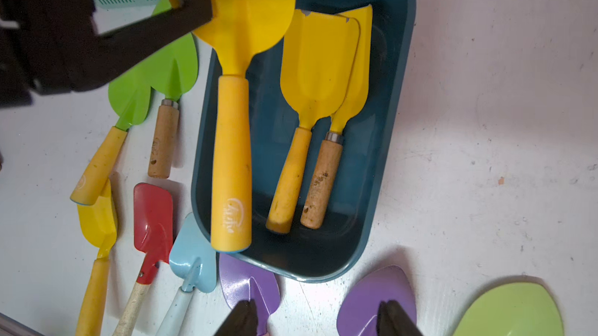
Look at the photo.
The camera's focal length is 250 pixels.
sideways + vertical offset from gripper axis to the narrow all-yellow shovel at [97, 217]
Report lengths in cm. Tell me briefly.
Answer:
Shift 31.0 cm to the left and 11.1 cm down.
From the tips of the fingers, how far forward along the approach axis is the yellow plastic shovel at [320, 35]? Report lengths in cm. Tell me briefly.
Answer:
The yellow plastic shovel at [320, 35]: 19.5 cm.
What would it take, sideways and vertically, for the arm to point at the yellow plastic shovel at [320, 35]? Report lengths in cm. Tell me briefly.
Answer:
Shift it 0.4 cm to the left and 9.3 cm up.
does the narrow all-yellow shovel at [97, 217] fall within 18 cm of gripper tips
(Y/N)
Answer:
N
